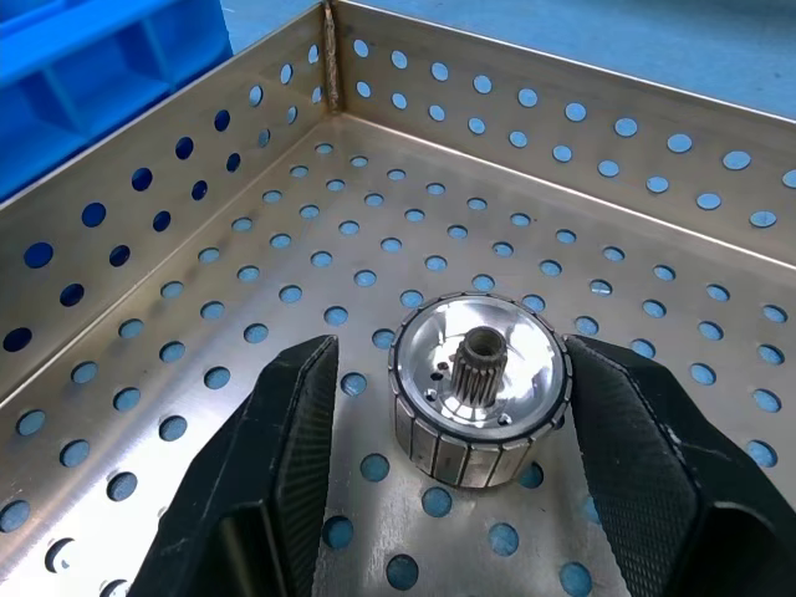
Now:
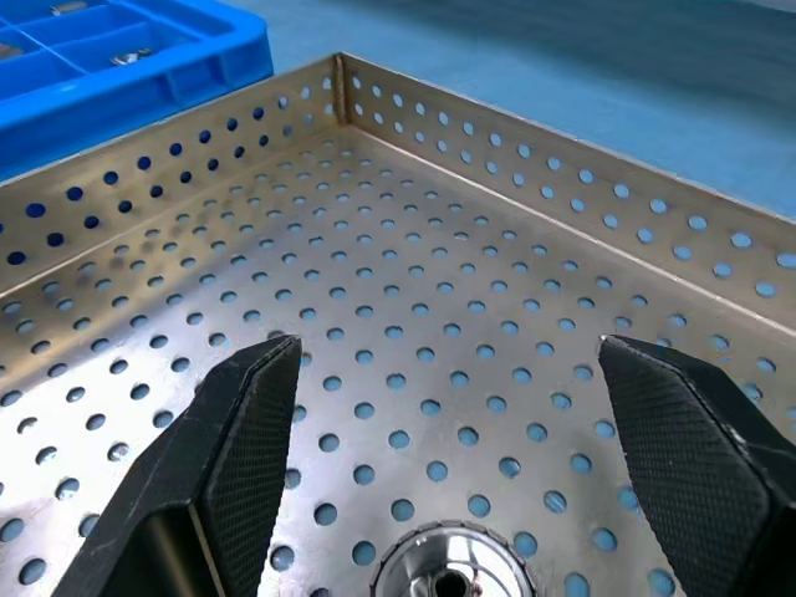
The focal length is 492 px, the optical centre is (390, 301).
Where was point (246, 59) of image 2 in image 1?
[188, 24]
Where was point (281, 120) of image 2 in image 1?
[256, 122]
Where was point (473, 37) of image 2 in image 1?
out of view
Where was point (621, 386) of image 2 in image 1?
on the gripper
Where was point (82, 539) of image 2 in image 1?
out of view
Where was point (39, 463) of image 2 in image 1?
out of view
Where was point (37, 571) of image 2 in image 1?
out of view
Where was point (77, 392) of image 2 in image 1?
out of view
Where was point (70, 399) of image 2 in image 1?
out of view
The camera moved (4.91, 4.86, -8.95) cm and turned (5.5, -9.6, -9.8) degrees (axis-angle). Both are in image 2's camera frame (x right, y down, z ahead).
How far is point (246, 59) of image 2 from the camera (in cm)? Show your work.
Match in image 1: (188, 24)
Lens distortion: small
Corrected for the turn = (188, 24) rotated by (-5.5, 9.6, 9.8) degrees = (327, 73)
Disparity in x = 327 − 246 = 81 px
Pixels from centre = 327 − 390 = -63 px
Depth = (focal length × move right − pixels from centre × move ahead) / disparity = (492 × 4.91 − (-63) × (-8.95)) / 81 = (2415.72 − 563.85) / 81 = 1851.87 / 81 = 22.9 cm
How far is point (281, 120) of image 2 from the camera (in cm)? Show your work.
Match in image 1: (256, 122)
Lens distortion: small
Corrected for the turn = (256, 122) rotated by (-5.5, 9.6, 9.8) degrees = (370, 165)
Disparity in x = 370 − 281 = 89 px
Pixels from centre = 370 − 390 = -20 px
Depth = (focal length × move right − pixels from centre × move ahead) / disparity = (492 × 4.91 − (-20) × (-8.95)) / 89 = (2415.72 − 179) / 89 = 2236.72 / 89 = 25.1 cm
